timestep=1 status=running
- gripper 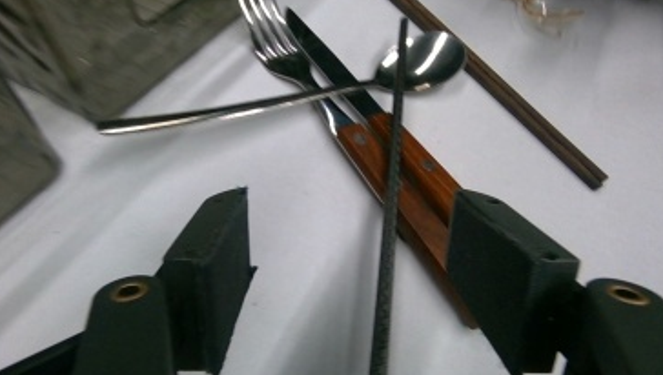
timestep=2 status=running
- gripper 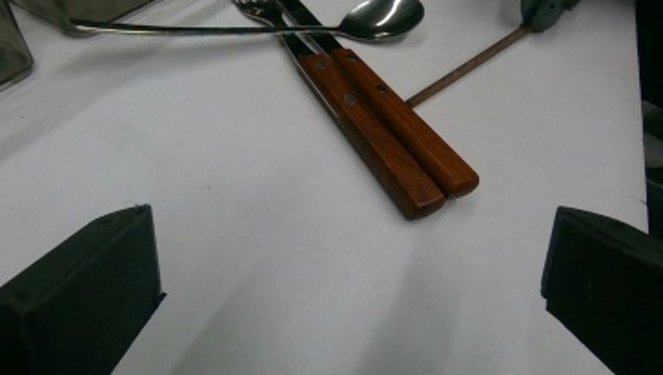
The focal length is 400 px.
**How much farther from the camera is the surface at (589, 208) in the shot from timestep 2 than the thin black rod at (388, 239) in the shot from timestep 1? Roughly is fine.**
31 mm

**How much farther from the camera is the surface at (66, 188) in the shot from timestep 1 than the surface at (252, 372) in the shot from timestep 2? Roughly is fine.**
45 mm

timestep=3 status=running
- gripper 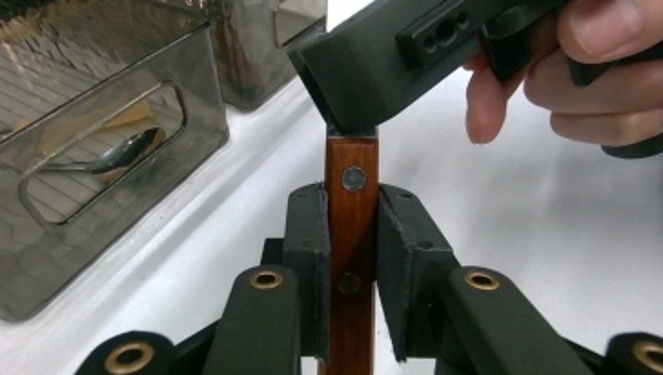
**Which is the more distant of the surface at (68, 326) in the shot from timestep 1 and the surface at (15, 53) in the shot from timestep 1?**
the surface at (15, 53) in the shot from timestep 1

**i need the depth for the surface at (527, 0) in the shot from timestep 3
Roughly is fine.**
approximately 111 mm

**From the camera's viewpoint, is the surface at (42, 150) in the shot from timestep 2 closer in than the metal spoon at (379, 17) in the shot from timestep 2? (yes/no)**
yes

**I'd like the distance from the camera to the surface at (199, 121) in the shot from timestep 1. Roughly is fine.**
approximately 167 mm

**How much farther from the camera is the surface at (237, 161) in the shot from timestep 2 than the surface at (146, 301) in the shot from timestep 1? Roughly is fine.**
94 mm

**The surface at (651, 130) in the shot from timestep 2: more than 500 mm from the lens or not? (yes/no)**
yes

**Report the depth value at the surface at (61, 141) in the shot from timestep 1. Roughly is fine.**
approximately 168 mm

